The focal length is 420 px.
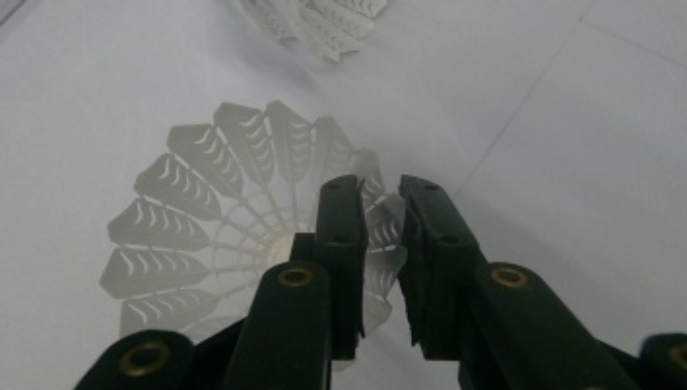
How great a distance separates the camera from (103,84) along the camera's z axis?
0.205 metres

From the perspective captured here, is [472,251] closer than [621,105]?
Yes

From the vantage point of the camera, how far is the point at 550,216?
0.508ft

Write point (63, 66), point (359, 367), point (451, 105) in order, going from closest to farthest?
point (359, 367), point (451, 105), point (63, 66)

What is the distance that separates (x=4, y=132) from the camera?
206 millimetres

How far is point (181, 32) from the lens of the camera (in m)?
0.207

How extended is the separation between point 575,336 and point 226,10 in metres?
0.205

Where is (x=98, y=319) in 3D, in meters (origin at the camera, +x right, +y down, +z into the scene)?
(-0.100, 0.051, 0.170)

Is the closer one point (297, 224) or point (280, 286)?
point (280, 286)

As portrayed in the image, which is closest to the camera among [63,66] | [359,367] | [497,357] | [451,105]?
[497,357]

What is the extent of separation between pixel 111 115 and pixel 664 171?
0.766ft

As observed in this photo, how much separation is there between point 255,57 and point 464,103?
3.81 inches

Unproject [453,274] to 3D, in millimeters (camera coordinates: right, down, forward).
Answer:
(20, 15, 77)

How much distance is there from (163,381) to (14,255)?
179 millimetres

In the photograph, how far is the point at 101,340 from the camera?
16.7 centimetres

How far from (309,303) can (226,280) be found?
0.110 metres

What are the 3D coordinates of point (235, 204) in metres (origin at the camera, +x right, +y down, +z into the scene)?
(-0.042, 0.004, 0.167)

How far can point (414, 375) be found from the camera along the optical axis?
14.5cm

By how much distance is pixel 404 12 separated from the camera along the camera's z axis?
191mm

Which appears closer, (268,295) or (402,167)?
(268,295)

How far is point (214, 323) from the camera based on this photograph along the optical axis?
16.2 cm

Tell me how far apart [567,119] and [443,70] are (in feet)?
0.174

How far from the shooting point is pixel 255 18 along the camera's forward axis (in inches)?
7.88
